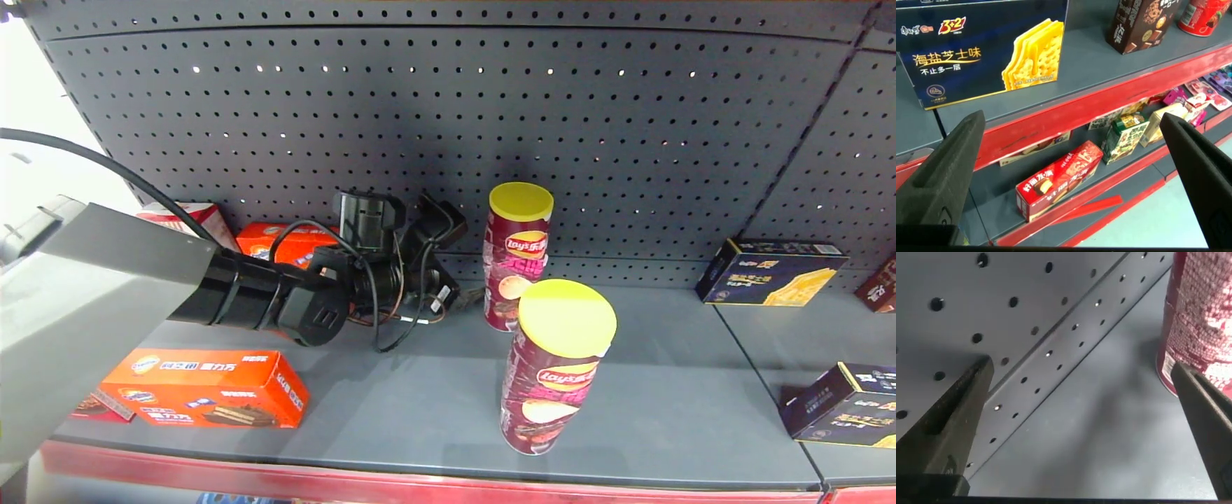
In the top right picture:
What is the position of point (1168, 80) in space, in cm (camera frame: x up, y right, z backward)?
(7.6, 17.2, -38.0)

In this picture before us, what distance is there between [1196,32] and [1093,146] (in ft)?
1.115

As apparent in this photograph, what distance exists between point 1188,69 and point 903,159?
1.399ft

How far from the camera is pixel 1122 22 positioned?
1.095 ft

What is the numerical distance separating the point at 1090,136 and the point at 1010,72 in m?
0.550

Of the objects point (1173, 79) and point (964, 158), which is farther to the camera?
point (1173, 79)

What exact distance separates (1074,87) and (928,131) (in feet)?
0.571

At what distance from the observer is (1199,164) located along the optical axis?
9.1 centimetres

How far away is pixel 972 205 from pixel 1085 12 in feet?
1.719

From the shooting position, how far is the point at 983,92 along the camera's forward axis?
257mm

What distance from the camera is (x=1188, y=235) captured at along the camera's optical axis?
117.8 centimetres

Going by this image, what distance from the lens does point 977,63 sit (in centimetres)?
22.7

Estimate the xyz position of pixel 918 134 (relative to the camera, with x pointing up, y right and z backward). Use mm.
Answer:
(-9, -144, -221)

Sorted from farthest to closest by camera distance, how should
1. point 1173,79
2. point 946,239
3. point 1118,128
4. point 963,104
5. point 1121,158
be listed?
point 1121,158 > point 1118,128 > point 1173,79 > point 963,104 > point 946,239

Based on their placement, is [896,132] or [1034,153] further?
[1034,153]

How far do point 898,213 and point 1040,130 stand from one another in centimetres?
21.4

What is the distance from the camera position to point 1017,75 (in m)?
0.262

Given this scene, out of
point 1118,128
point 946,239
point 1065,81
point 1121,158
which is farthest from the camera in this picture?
point 1121,158

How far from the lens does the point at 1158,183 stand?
39.09 inches

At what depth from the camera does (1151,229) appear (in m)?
1.163

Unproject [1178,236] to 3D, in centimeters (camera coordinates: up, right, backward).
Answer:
(-56.1, 57.3, -116.4)

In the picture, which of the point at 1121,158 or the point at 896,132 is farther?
the point at 1121,158

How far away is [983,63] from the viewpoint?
230mm
